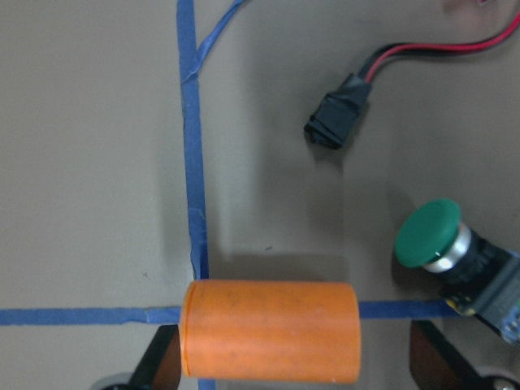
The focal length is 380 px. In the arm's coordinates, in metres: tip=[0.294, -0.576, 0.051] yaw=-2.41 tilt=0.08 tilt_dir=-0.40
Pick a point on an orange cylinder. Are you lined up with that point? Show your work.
Orange cylinder: pixel (270, 330)
Spot straight below the gripper: (291, 331)
Error right in the picture ≈ -0.009 m
Error up in the picture ≈ 0.001 m
Picture right, in the arm's axes = (cos(yaw), sin(yaw)) = (cos(-2.41), sin(-2.41)) = (-0.744, -0.668)
Picture up, in the arm's axes = (-sin(yaw), cos(yaw)) = (0.668, -0.744)
Move = error right · picture right + error up · picture up = -0.009 · (-0.744, -0.668) + 0.001 · (0.668, -0.744) = (0.007, 0.005) m
Target = tip + move = (0.294, -0.576) + (0.007, 0.005) = (0.301, -0.571) m
Distance to move = √(0.007² + 0.005²) = 0.009 m
Lined up (within 0.02 m)? 0.009 < 0.02, so yes
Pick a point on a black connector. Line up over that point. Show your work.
Black connector: pixel (337, 122)
Spot straight below the gripper: (291, 331)
Error right in the picture ≈ 0.026 m
Error up in the picture ≈ 0.092 m
Picture right, in the arm's axes = (cos(yaw), sin(yaw)) = (cos(-2.41), sin(-2.41)) = (-0.744, -0.668)
Picture up, in the arm's axes = (-sin(yaw), cos(yaw)) = (0.668, -0.744)
Move = error right · picture right + error up · picture up = 0.026 · (-0.744, -0.668) + 0.092 · (0.668, -0.744) = (0.042, -0.086) m
Target = tip + move = (0.294, -0.576) + (0.042, -0.086) = (0.336, -0.662) m
Distance to move = √(0.042² + (-0.086)²) = 0.096 m
Lined up already (within 0.02 m)? 0.096 ≥ 0.02, so no
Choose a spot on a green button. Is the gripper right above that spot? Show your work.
Green button: pixel (431, 236)
Spot straight below the gripper: (291, 331)
Error right in the picture ≈ 0.065 m
Error up in the picture ≈ 0.037 m
Picture right, in the arm's axes = (cos(yaw), sin(yaw)) = (cos(-2.41), sin(-2.41)) = (-0.744, -0.668)
Picture up, in the arm's axes = (-sin(yaw), cos(yaw)) = (0.668, -0.744)
Move = error right · picture right + error up · picture up = 0.065 · (-0.744, -0.668) + 0.037 · (0.668, -0.744) = (-0.024, -0.071) m
Target = tip + move = (0.294, -0.576) + (-0.024, -0.071) = (0.270, -0.647) m
Distance to move = √((-0.024)² + (-0.071)²) = 0.075 m
Lined up (within 0.02 m)? 0.075 ≥ 0.02, so no
